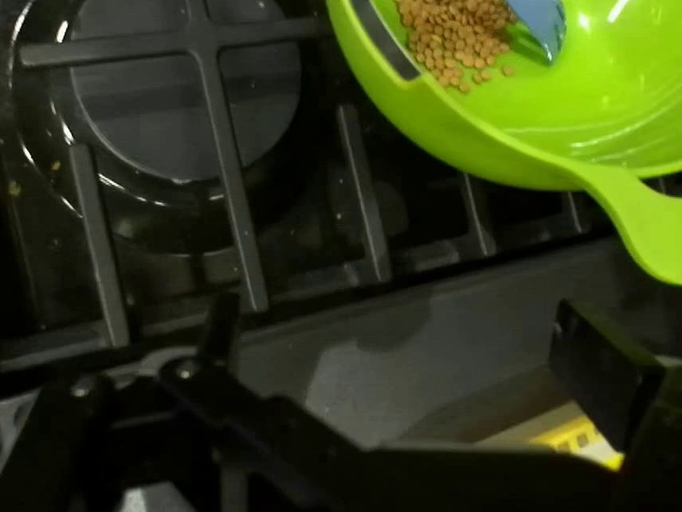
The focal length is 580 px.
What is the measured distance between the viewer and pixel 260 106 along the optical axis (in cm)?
26.6

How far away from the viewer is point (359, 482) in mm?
78

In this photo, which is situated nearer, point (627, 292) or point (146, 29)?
point (146, 29)

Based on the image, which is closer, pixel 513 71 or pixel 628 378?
pixel 628 378

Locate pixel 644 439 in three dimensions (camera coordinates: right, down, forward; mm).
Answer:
(46, 28, 94)

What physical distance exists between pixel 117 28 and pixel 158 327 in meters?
0.134

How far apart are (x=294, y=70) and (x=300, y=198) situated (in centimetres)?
6.3

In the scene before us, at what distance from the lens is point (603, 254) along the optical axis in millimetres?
329

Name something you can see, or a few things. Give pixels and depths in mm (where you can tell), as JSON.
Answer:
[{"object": "green bowl", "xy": [652, 72], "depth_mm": 284}, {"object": "blue fork", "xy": [523, 0]}, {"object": "flat dark plate", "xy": [374, 375], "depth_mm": 275}, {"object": "grate", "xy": [217, 112], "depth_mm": 247}]

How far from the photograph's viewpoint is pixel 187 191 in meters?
0.272

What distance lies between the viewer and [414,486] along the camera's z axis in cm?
7.8

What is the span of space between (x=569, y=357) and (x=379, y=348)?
0.417ft

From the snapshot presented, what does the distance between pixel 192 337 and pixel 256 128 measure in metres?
0.100

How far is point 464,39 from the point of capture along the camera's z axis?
0.288 metres

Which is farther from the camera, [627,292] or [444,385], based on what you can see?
[627,292]

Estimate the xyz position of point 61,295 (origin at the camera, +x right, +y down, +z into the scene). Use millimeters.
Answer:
(-131, 18, 264)

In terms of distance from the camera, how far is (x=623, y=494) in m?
0.079

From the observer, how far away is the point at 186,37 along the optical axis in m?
0.239
